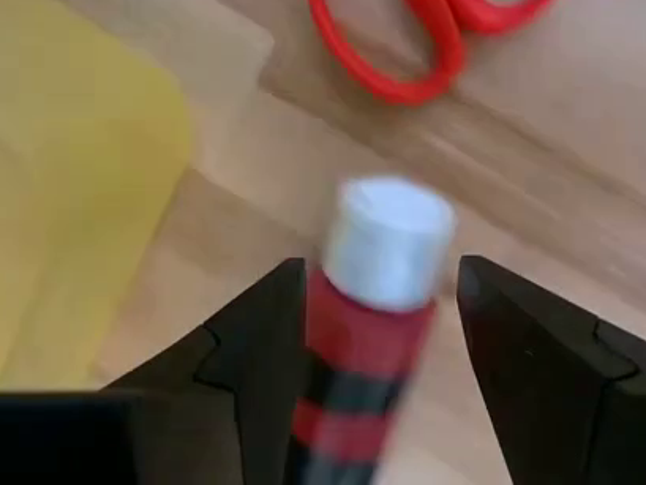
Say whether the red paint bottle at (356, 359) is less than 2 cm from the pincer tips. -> nope
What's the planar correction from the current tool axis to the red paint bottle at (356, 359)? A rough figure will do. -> It's 1 cm left and 3 cm down.
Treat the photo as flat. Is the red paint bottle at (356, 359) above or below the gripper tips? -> In the photo, the red paint bottle at (356, 359) is below the gripper tips.
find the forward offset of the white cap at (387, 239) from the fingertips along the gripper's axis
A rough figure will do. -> Estimated 2 cm.
